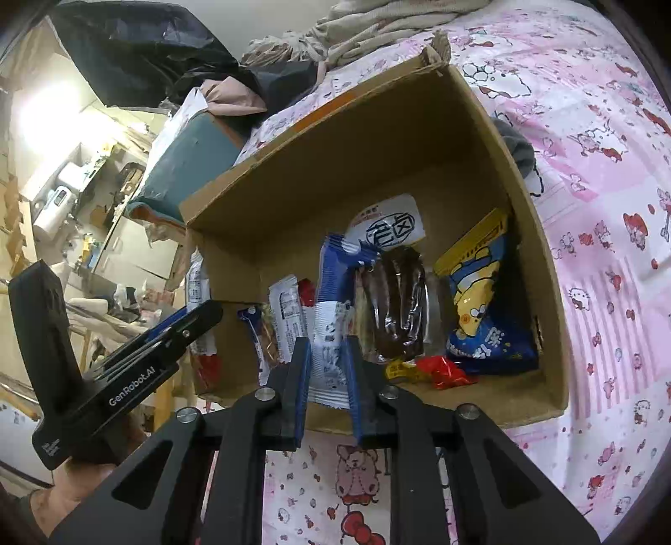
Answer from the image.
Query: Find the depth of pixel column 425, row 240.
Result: Its depth is about 19.4 centimeters.
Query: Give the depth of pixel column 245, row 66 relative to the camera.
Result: It's roughly 73.2 centimeters from the lens.
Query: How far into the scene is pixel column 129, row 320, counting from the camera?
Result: 177.6 centimeters.
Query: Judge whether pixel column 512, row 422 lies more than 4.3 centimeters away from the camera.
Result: yes
